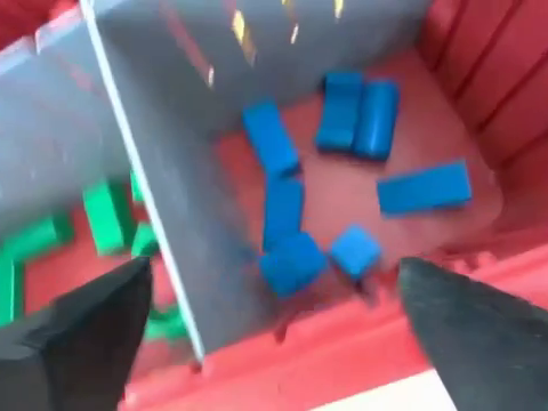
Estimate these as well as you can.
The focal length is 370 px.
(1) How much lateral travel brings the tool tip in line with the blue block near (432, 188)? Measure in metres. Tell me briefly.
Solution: About 0.134m to the right.
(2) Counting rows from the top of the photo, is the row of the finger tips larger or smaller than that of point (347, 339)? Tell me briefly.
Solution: The row number is smaller for the finger tips.
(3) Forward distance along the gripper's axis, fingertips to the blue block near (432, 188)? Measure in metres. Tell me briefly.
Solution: I'd say 0.175m.
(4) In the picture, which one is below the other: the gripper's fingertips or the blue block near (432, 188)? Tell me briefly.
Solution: In the picture, the gripper's fingertips are below the blue block near (432, 188).
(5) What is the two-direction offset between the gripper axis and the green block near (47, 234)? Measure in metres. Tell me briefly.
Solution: Go 0.204m to the left and 0.091m down.
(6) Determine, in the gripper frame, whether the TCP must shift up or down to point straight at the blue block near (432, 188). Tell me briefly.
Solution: Move down.
